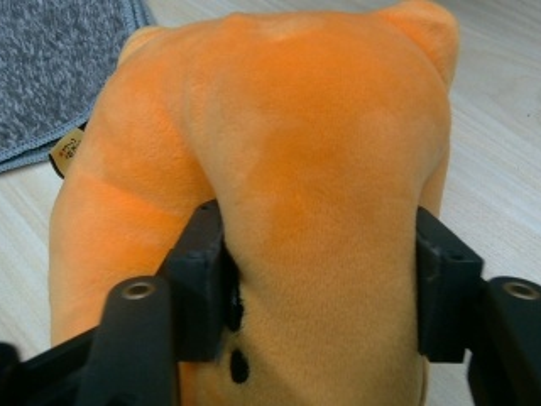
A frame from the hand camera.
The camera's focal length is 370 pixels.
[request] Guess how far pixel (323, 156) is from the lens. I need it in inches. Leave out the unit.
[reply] 3.0
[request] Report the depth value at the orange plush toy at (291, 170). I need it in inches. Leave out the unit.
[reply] 3.0
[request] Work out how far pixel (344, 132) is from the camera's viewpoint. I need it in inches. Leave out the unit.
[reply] 3.0
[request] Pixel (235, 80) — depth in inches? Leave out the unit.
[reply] 3.2
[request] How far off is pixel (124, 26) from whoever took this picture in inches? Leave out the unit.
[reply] 8.0
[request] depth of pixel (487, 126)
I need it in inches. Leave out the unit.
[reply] 6.8
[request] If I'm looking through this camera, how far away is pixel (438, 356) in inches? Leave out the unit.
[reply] 2.9
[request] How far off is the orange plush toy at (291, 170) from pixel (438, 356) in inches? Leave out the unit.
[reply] 1.9
